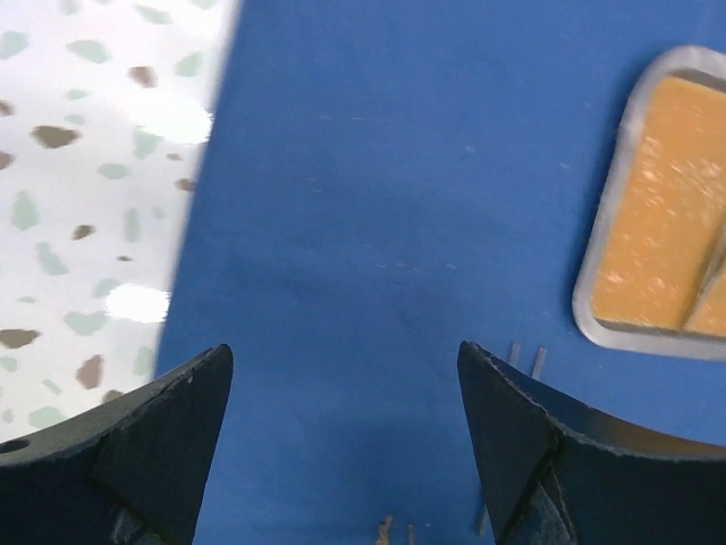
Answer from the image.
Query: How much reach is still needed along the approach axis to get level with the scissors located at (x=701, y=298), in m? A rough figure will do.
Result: Around 0.11 meters
